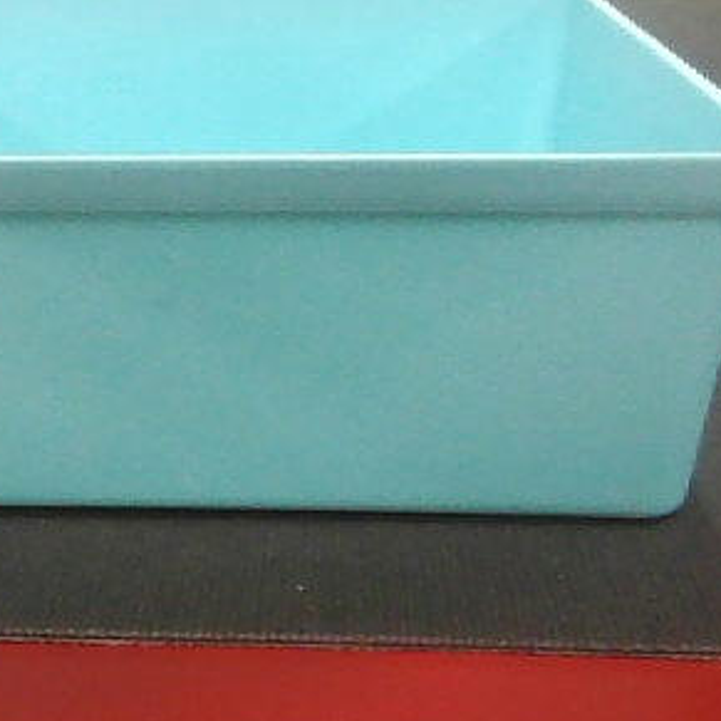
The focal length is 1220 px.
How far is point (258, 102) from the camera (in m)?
0.506
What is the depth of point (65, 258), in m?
0.293
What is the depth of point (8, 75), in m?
0.507
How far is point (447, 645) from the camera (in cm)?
27.7
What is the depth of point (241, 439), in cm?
31.1
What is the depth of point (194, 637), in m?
0.280
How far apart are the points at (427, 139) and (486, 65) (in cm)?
3.8
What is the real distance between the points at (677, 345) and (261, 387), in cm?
10.1
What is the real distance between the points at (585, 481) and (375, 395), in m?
0.059
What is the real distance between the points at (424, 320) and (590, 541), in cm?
7.4
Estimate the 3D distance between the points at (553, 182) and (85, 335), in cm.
11.7
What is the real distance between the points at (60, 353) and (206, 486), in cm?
5.2
